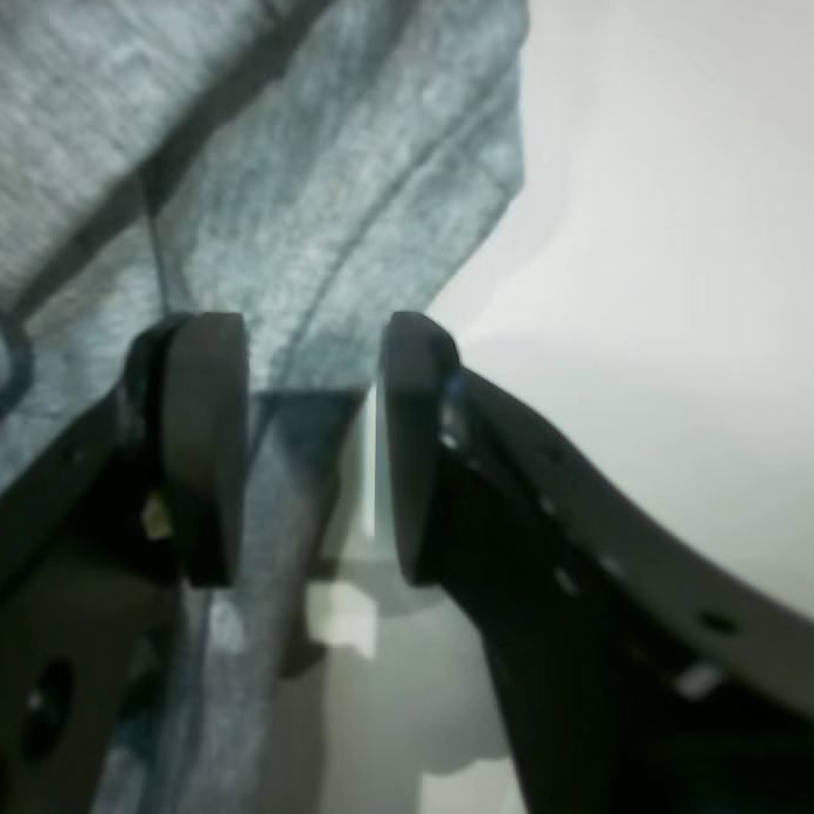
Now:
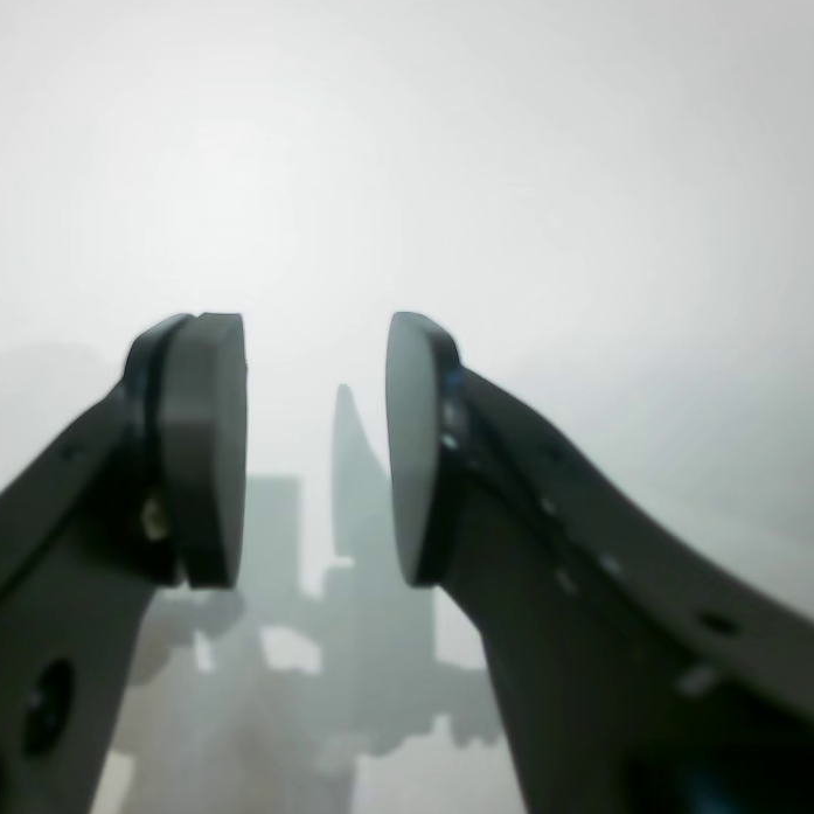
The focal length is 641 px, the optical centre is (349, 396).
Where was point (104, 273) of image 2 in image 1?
[694, 382]
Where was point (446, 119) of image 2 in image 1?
out of view
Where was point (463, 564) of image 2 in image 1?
on the gripper
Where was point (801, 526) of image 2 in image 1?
out of view
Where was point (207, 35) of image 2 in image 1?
out of view
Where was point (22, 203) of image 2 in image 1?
[619, 284]
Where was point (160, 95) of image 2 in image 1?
out of view
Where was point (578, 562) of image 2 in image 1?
on the gripper
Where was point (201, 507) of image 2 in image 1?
on the gripper
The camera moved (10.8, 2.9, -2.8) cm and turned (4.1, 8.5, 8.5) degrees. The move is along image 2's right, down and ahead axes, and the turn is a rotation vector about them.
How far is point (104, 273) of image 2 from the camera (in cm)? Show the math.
Same point in image 1: (694, 382)
Lens distortion: small
Without the rotation = (694, 382) rotated by (-4.1, -8.5, -8.5) degrees = (577, 386)
Disparity in x = 577 - 104 = 473 px
Pixels from centre = 577 - 349 = 228 px
Depth = (focal length * move right - pixels from centre * move ahead) / disparity = (641 * 10.8 - 228 * (-2.8)) / 473 = (6922.8 - (-638.4)) / 473 = 7561.2 / 473 = 16.0 cm
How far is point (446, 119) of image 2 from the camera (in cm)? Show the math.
Same point in image 1: out of view, so can't triangulate
Depth: about 17.0 cm
